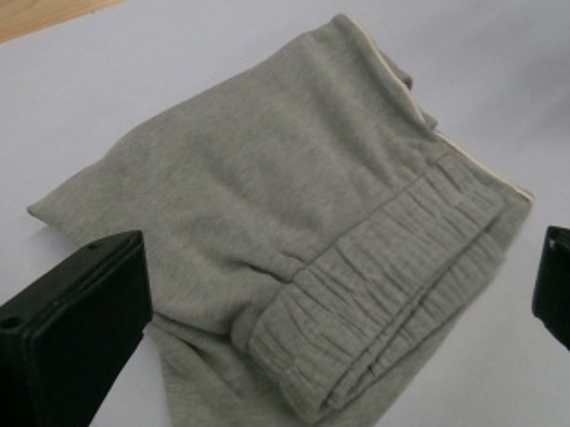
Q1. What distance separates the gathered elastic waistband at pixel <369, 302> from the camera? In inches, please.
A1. 6.9 in.

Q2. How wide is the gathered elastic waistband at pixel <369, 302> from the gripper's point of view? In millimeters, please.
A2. 60 mm.

